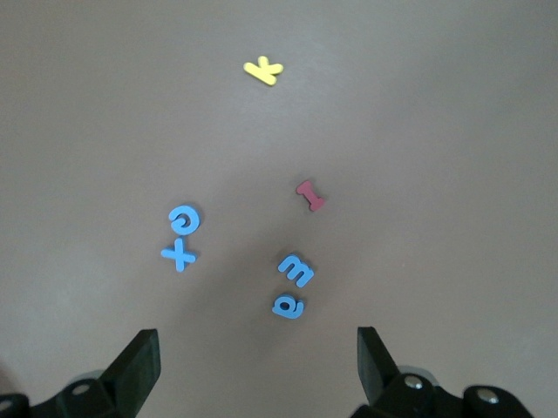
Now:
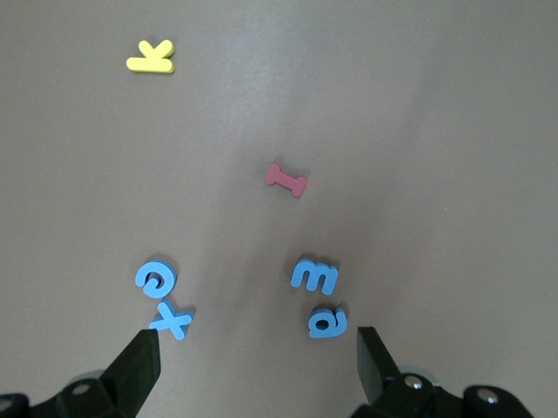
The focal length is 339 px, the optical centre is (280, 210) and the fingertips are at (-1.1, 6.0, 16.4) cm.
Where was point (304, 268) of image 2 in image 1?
[292, 261]
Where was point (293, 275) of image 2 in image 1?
[282, 262]
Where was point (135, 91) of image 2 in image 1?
[239, 86]
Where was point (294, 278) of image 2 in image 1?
[282, 265]
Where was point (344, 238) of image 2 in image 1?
[329, 253]
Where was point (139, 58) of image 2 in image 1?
[255, 66]
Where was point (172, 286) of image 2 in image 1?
[193, 230]
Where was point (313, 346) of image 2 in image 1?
[271, 319]
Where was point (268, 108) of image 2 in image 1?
[325, 140]
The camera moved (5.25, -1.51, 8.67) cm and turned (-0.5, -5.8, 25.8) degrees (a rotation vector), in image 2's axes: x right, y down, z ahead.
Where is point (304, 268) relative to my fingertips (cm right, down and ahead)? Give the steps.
Same point in image 1: (292, 261)
Lens distortion: small
With the camera's turn undone = (292, 261) rotated by (0.5, 5.8, -25.8) degrees = (346, 241)
Parallax in x = 346 − 304 = 42 px
Pixels from centre = 346 − 280 = 66 px
Depth = (focal length × move right − pixels from centre × move ahead) / parallax = (339 × 5.25 − 66 × 8.67) / 42 = (1779.75 − 572.22) / 42 = 1207.53 / 42 = 28.8 cm
Right of the camera = (x − centre x) × depth / focal length = (304 − 280) × 28.8 / 339 = 2.0 cm
Down from the camera = (y − centre y) × depth / focal length = (268 − 210) × 28.8 / 339 = 4.9 cm
From the fingertips = (right, down, depth) − fingertips = (2.0, 4.9, 28.8) − (-1.1, 6.0, 16.4) = (3.1, -1.1, 12.4) cm
Is that point where the fingertips would close? no
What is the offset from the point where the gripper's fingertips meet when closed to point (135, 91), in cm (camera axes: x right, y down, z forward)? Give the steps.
Same point in image 1: (239, 86)
Lens distortion: small
With the camera's turn undone = (239, 86) rotated by (0.5, 5.8, -25.8) degrees = (223, 107)
Parallax in x = 223 − 135 = 88 px
Pixels from centre = 223 − 280 = -57 px
Depth = (focal length × move right − pixels from centre × move ahead) / parallax = (339 × 5.25 − (-57) × 8.67) / 88 = (1779.75 − (-494.19)) / 88 = 2273.94 / 88 = 25.8 cm
Right of the camera ≈ -11.2 cm
Down from the camera ≈ -9.1 cm
From the fingertips = (right, down, depth) − fingertips = (-11.2, -9.1, 25.8) − (-1.1, 6.0, 16.4) = (-10.1, -15.1, 9.4) cm
Is that point where the fingertips would close? no
